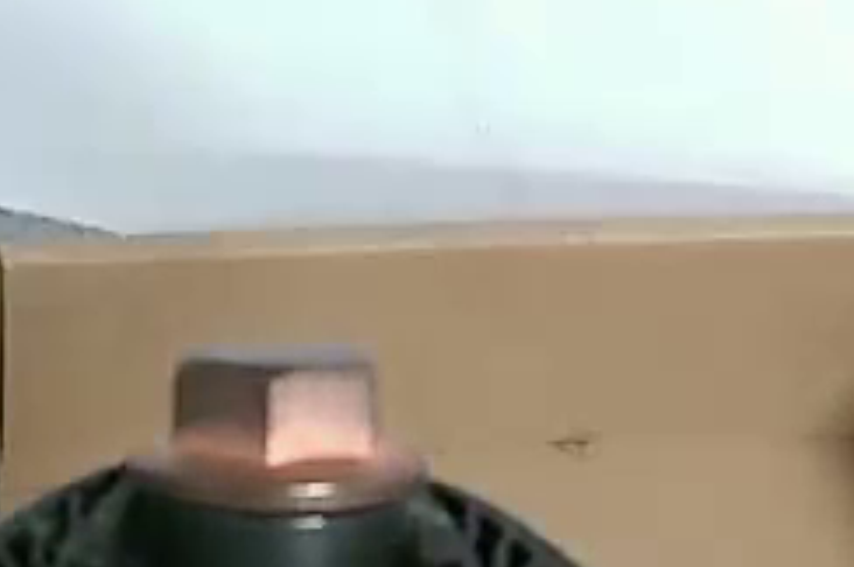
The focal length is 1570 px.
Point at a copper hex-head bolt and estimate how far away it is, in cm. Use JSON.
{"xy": [278, 432], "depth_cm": 10.6}
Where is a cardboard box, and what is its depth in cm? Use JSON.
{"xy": [831, 446], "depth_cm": 27.9}
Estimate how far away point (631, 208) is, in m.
0.276
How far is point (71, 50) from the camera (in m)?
0.267
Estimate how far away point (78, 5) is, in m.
0.261
